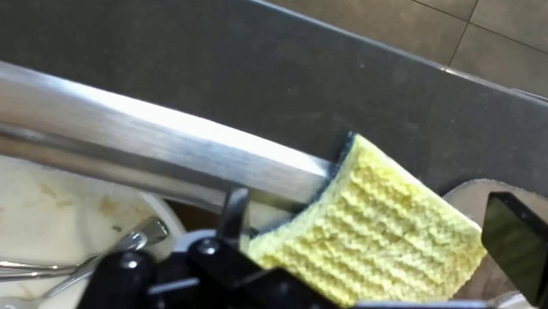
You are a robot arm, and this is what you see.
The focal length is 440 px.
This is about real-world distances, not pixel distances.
spatial distance point (x=524, y=263) to point (x=387, y=291) = 54 mm.
spatial distance point (x=276, y=36) to point (x=224, y=24) = 19 mm.
spatial distance point (x=317, y=257) to point (x=354, y=218) = 21 mm.
point (x=485, y=0) observed depth = 1022 mm.
point (x=354, y=218) z distance from camera = 161 mm.
point (x=276, y=36) z-depth = 161 mm.
shallower of point (x=387, y=291) and point (x=524, y=263) = Point (x=524, y=263).
